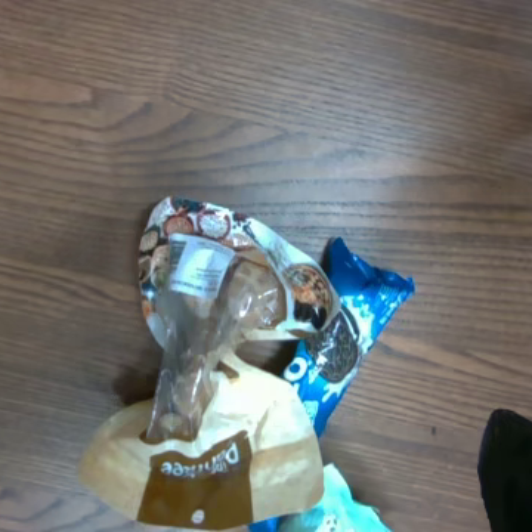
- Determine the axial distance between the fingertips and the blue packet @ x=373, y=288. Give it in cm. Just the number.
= 19.2
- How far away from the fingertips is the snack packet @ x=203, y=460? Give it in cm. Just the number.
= 21.3
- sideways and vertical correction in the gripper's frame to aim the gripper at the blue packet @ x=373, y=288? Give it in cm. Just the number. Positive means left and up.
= -9.6, -7.1
